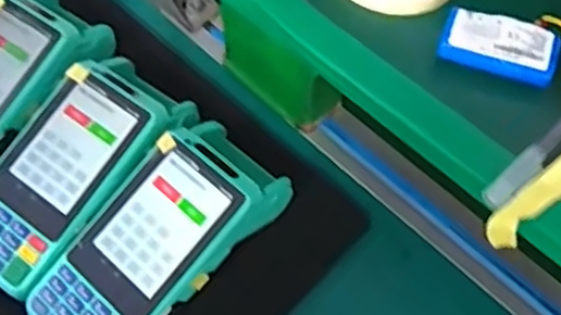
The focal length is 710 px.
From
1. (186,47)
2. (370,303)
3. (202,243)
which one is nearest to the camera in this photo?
(202,243)

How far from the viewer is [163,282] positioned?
42.4 centimetres

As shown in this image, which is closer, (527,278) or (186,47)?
(527,278)

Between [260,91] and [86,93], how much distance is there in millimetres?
138

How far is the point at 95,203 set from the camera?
0.443m

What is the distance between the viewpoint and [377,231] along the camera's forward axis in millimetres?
493

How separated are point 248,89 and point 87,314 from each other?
8.26 inches

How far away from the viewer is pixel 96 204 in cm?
44.4

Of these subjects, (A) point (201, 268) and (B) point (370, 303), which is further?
(B) point (370, 303)

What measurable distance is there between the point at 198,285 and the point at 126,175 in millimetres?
82

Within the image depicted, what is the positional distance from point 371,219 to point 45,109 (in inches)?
9.25

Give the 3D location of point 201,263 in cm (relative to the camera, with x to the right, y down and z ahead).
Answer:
(-4.7, 6.3, 42.4)

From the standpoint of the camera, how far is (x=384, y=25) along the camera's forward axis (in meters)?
0.460

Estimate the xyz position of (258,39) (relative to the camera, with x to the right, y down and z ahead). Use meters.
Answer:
(-0.015, -0.082, 0.488)

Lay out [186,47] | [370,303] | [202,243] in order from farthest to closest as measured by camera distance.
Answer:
1. [186,47]
2. [370,303]
3. [202,243]

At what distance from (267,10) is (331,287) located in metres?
0.189

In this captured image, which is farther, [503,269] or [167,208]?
[503,269]

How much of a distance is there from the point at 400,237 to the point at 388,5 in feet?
0.520

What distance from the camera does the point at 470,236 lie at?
0.499m

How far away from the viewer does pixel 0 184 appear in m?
0.474

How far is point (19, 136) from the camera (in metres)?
0.465

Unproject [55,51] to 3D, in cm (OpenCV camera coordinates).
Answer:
(-15.5, -7.3, 48.1)

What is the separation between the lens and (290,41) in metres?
0.464
